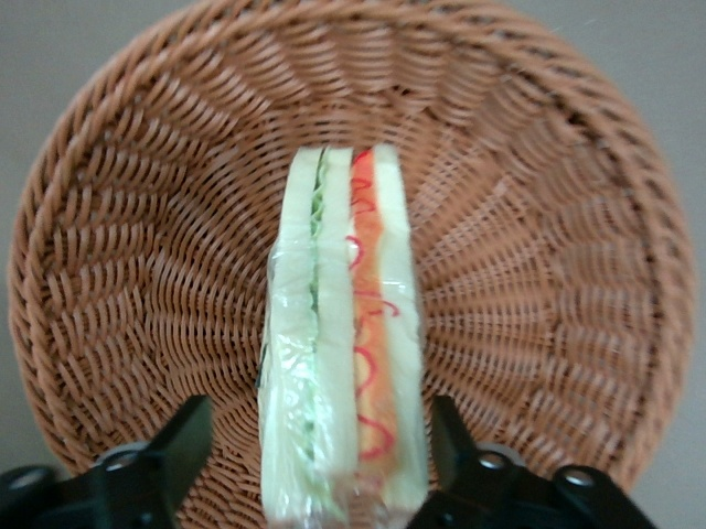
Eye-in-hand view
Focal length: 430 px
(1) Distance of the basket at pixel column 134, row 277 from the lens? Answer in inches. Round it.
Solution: ~9 inches
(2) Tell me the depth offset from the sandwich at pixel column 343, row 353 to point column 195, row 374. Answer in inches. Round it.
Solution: ~4 inches
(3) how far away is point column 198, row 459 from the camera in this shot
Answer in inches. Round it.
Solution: ~5 inches
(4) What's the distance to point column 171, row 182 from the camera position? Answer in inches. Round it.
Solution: ~8 inches
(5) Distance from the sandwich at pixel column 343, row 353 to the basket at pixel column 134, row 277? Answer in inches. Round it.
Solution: ~6 inches
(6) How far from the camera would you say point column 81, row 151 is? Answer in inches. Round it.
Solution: ~7 inches
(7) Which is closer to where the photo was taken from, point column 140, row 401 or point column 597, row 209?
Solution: point column 597, row 209
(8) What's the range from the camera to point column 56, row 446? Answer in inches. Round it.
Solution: ~8 inches
